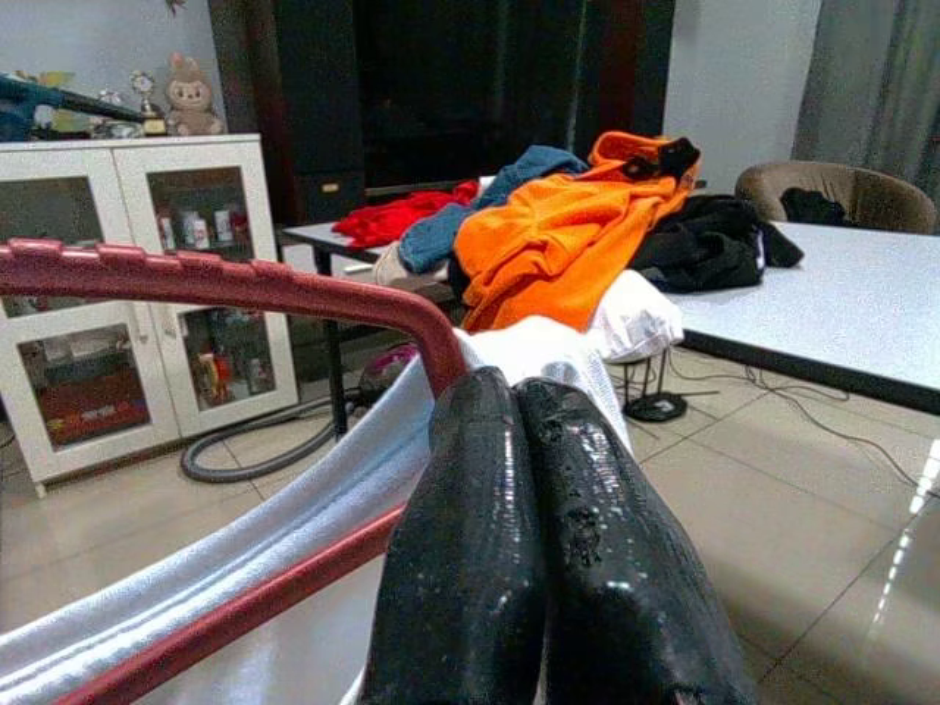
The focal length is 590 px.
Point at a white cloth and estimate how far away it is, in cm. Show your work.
Position in the image: (635, 323)
Edges: (602, 299), (662, 351)
Size in pixels = sqrt((662 - 602)^2 + (351 - 299)^2) = 79 px
Actual size: about 8.3 cm
Distance from the camera = focal length * actual size / size in pixels = 590 * 8.3 / 79 = 62.0 cm
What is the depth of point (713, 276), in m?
0.68
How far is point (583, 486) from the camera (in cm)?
6.5
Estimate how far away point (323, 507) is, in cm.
15.5
